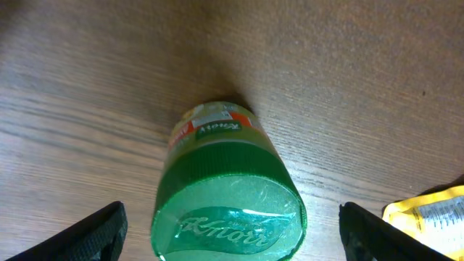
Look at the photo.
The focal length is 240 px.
How far do the fingertips need to slide left or right to match up with the yellow packet at (428, 216)? Tell me briefly. Probably 19.0 cm to the right.
Along the tool's pointing axis, how far past the tip is the yellow packet at (428, 216)? Tell me briefly. The yellow packet at (428, 216) is 9.9 cm ahead.
Where does the yellow packet at (428, 216) lie vertically with respect to the gripper's line of approach, according to the wrist camera? Tell me briefly. I'd say 9.8 cm down.
Report fingertip-to-green-capped bottle at (229, 216) range. Tell me briefly. roughly 0.3 cm
